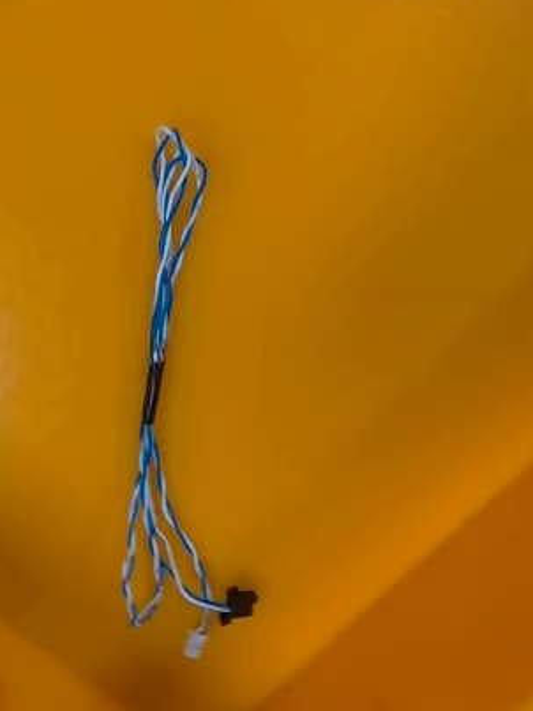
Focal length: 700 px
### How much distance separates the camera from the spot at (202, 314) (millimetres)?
The spot at (202, 314) sits about 196 millimetres away.

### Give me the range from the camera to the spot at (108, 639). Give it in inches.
8.5 inches, roughly.

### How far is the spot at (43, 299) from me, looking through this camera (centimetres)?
Its depth is about 19.0 centimetres.

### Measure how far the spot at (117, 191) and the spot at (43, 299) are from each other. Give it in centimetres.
That's roughly 3.5 centimetres.

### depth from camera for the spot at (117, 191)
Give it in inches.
I'd estimate 7.3 inches.

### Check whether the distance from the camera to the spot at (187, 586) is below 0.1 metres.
no

